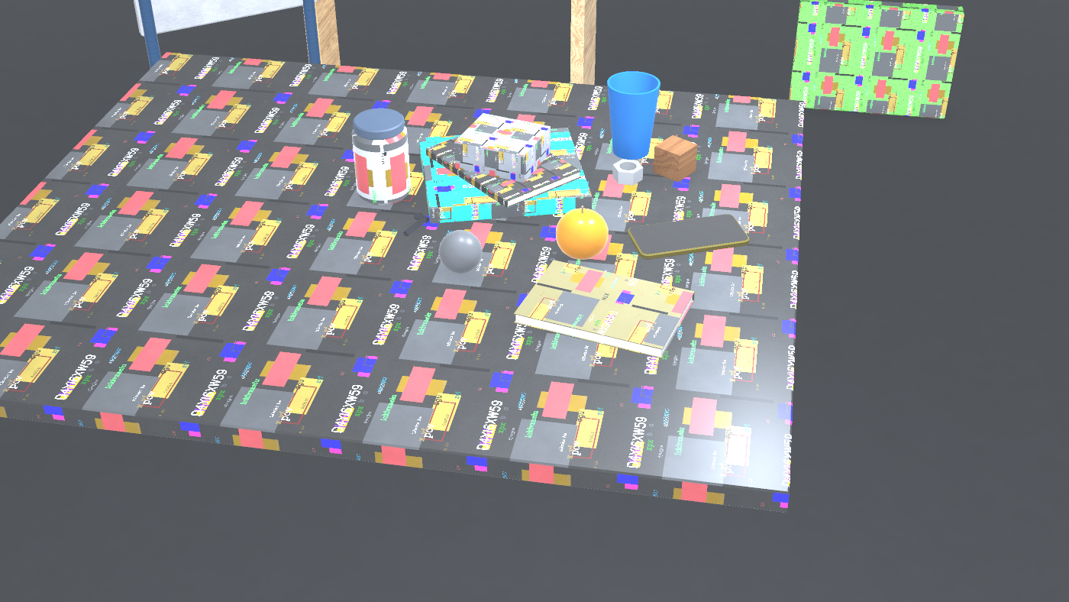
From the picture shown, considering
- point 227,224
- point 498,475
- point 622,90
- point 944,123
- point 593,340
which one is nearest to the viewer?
point 498,475

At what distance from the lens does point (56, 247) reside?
1.813m

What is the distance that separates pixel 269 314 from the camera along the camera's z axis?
168.3 cm

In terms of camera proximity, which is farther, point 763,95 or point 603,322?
point 763,95

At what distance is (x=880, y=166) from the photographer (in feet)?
12.752

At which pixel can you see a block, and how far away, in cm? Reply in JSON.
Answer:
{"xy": [675, 158], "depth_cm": 193.3}

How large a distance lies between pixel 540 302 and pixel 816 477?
1.318 metres

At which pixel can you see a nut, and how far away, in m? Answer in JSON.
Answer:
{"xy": [628, 172], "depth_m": 1.934}

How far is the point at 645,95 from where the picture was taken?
1937mm

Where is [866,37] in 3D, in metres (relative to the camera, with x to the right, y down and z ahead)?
(0.994, -0.791, 4.021)

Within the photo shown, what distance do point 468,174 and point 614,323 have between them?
382 mm

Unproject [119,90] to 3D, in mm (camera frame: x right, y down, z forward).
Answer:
(-1333, -676, 4310)

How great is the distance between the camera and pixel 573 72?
11.432 feet

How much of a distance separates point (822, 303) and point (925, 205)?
59.4cm

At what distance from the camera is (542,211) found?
6.143 ft

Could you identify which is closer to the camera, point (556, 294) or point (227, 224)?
point (556, 294)

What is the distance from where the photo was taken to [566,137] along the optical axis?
6.596 ft

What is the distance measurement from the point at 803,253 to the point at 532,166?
1.763m

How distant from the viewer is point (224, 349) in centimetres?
162.3
